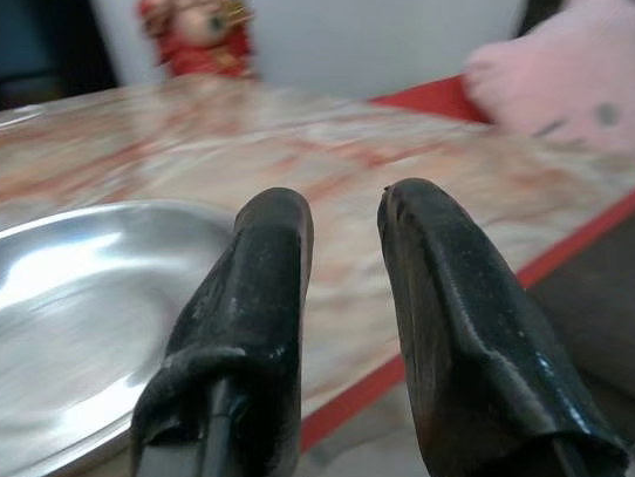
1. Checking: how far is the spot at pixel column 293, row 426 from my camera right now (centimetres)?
7.0
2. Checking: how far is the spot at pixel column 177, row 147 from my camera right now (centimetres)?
49.9
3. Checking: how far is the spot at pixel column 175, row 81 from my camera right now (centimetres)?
91.2
